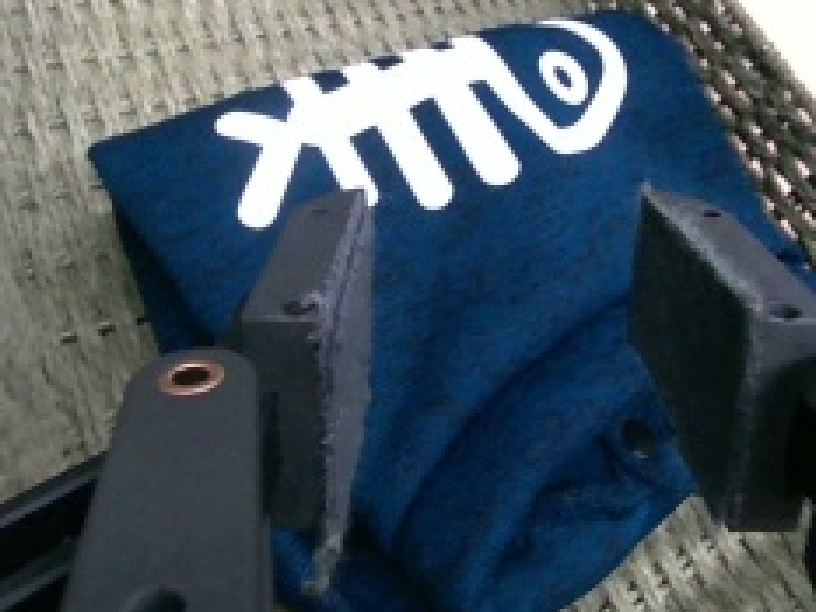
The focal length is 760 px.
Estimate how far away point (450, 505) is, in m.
0.173
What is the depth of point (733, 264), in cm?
8.3
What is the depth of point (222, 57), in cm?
28.4
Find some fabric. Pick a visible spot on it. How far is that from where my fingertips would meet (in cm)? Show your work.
Where the fingertips would meet: pixel (502, 253), depth ≈ 11.4 cm
Fabric: pixel (502, 134), depth ≈ 22.4 cm
Forward = object depth − fingertip depth = 22.4 − 11.4 = 11.0 cm
Right of the fingertips ≈ 0.9 cm
Down from the fingertips ≈ -2.8 cm
Total distance = √(forward² + right² + down²) = √(11.0² + 0.9² + (-2.8)²) = 11.4 cm
